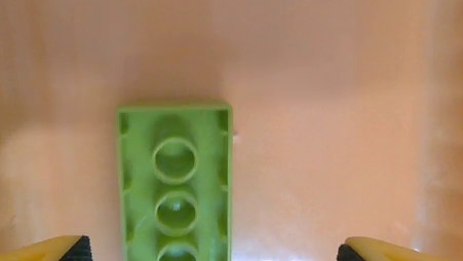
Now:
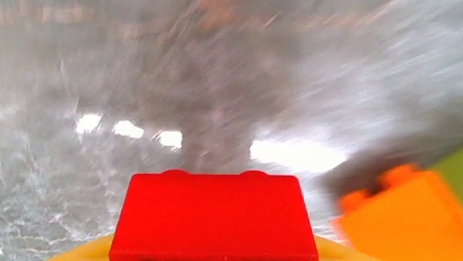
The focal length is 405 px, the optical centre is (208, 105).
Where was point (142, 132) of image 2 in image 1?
out of view
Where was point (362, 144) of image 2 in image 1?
out of view
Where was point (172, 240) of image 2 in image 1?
moved
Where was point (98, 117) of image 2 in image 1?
out of view
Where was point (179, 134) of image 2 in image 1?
out of view
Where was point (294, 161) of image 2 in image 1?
out of view
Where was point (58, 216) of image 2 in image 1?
out of view
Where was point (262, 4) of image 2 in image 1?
out of view
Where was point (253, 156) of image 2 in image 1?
out of view
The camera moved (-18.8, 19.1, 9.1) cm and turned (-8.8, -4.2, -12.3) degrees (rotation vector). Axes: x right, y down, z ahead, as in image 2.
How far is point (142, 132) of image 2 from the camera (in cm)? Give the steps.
Same point in image 1: out of view, so can't triangulate
Estimated depth ≈ 12.7 cm
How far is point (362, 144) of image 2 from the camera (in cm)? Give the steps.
Same point in image 1: out of view, so can't triangulate
Estimated depth ≈ 12.7 cm
